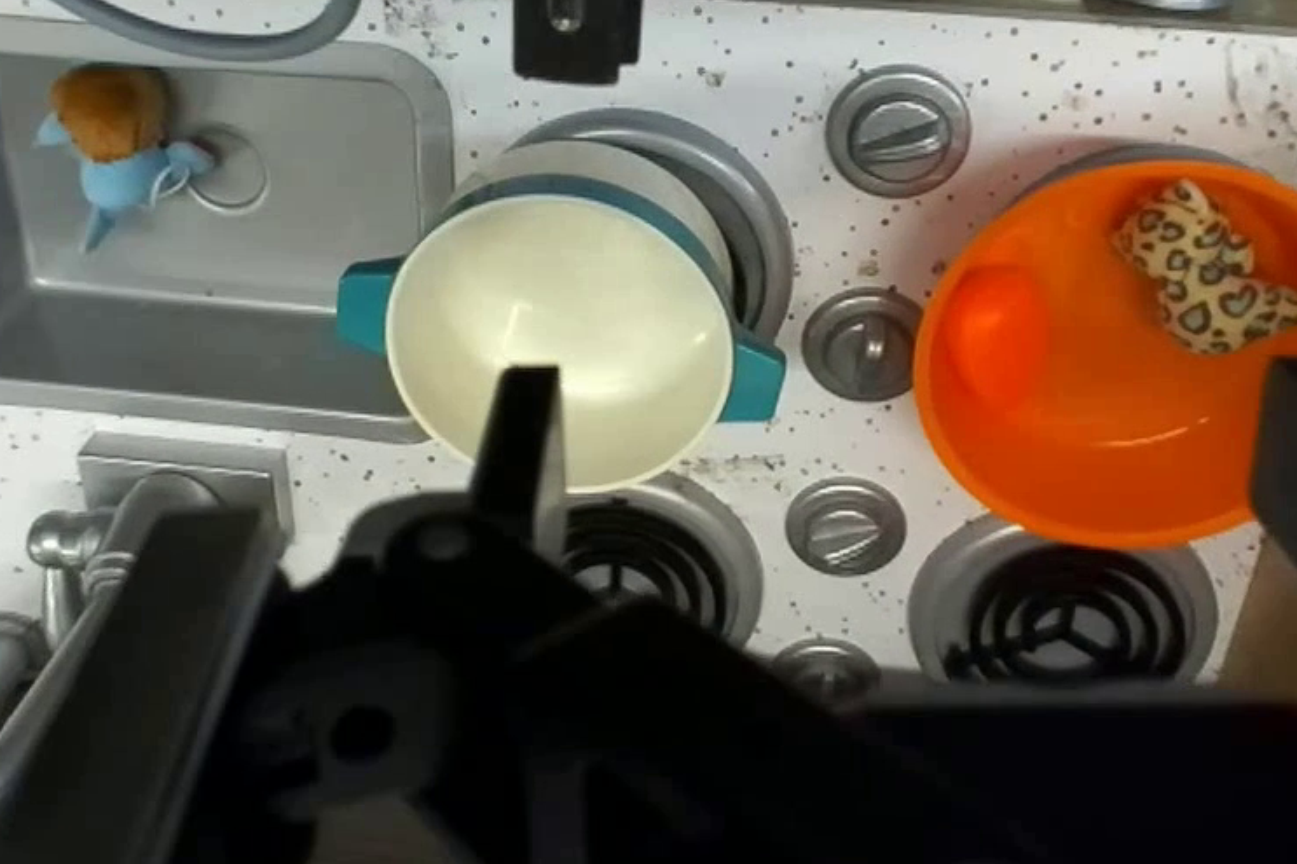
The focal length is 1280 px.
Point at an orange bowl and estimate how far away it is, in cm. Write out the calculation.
Location: (1091, 425)
Endpoints: (990, 508), (1289, 189)
Size in the image = sqrt((1289 - 990)**2 + (508 - 189)**2) = 437 px
Real size ~ 16.0 cm
Depth = focal length * real size / size in the image = 1280 * 16.0 / 437 = 46.9 cm
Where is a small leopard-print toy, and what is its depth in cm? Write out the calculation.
Location: (1177, 241)
Endpoints: (1136, 210), (1259, 339)
Size in the image = sqrt((1259 - 1136)**2 + (339 - 210)**2) = 178 px
Real size ~ 6.2 cm
Depth = focal length * real size / size in the image = 1280 * 6.2 / 178 = 44.6 cm
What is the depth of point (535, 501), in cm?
12.4
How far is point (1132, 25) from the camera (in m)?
0.464
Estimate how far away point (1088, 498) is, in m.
0.500
